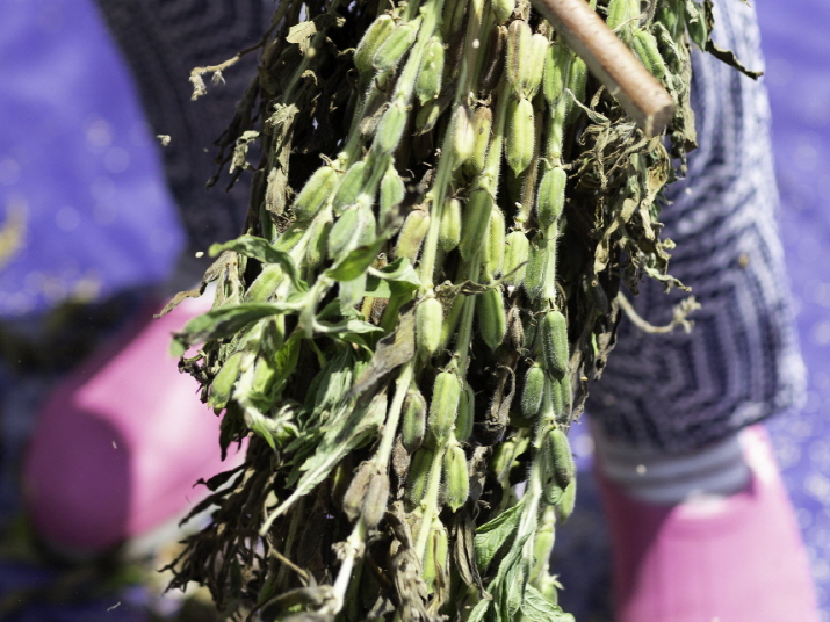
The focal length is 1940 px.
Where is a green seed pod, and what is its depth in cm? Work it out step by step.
Location: (520, 135)
Edge pixels: (518, 174), (522, 100)
Size in pixels = √((522 − 518)² + (174 − 100)²) = 74 px
Physical size ≈ 2.4 cm
Distance from the camera = focal length × physical size / size in pixels = 1940 × 2.4 / 74 = 62.9 cm
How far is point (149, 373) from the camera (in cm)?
111.1
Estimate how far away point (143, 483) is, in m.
1.070
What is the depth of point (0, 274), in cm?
124.1
